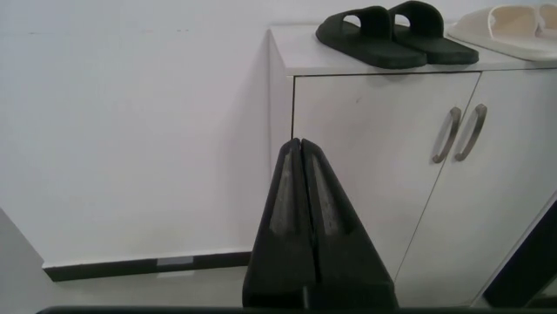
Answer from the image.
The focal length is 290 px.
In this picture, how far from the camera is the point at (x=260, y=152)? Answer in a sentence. The distance between the camera and the point at (x=260, y=152) comes out to 68.4 centimeters.
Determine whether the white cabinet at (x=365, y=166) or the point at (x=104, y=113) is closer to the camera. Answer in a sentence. In the comparison between the white cabinet at (x=365, y=166) and the point at (x=104, y=113), the closer to the camera is the white cabinet at (x=365, y=166).
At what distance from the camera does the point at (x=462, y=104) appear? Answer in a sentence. The z-distance from the camera to the point at (x=462, y=104) is 45.0 centimeters.
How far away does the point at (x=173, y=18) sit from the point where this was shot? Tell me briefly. The point at (x=173, y=18) sits 49.7 centimeters from the camera.
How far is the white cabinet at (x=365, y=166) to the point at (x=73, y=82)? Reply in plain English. Straight-line distance, the white cabinet at (x=365, y=166) to the point at (x=73, y=82): 56.4 centimeters.
